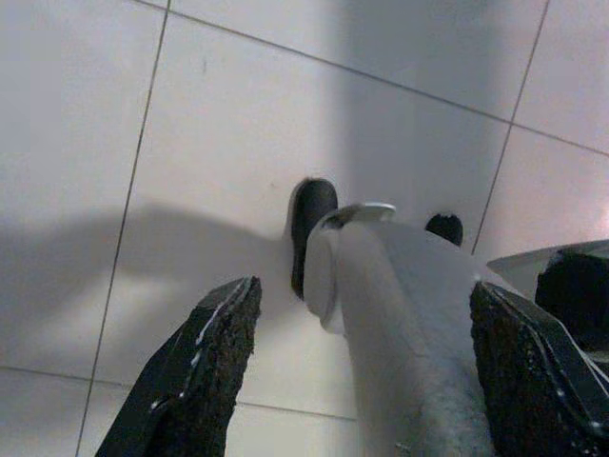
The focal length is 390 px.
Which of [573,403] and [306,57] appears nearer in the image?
[573,403]

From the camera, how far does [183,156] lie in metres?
0.57

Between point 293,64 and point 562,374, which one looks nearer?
point 562,374

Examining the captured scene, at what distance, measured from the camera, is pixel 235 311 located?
0.307ft

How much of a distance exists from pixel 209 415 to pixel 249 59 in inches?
22.58

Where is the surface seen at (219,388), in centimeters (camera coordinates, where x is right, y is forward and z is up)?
(-1.9, 8.4, -3.5)

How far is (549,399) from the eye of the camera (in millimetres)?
71

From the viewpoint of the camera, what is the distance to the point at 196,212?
1.900 feet

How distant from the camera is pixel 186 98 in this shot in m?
0.56

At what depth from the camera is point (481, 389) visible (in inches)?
4.04

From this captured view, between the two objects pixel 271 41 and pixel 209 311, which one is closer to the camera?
pixel 209 311

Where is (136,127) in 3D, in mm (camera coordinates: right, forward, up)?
(-243, 545, 140)

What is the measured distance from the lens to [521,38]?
0.66 meters

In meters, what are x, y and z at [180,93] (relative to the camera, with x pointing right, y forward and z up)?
(-0.183, 0.552, 0.189)

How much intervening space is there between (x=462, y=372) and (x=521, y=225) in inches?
27.31

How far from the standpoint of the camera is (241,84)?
1.878 feet

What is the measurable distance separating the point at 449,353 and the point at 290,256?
0.51 metres

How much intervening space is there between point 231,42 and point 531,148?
0.55 m

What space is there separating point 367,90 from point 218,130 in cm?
24.2

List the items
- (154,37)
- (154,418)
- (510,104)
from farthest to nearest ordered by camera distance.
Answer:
(510,104)
(154,37)
(154,418)

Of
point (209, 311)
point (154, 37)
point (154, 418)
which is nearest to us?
point (154, 418)

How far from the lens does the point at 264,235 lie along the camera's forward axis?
1.991ft
